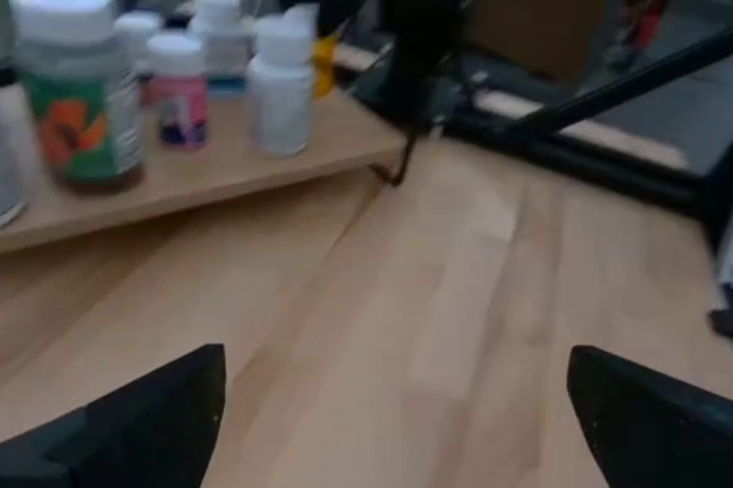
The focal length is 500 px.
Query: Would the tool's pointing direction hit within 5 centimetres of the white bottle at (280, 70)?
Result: Nope.
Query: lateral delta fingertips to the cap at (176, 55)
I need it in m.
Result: 0.139 metres to the left.
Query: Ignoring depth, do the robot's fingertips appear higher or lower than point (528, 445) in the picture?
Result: Higher.
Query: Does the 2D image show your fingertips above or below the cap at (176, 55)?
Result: Below.
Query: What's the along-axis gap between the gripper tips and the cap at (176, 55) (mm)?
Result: 281 millimetres.
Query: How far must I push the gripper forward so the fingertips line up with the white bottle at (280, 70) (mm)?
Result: 305 millimetres.
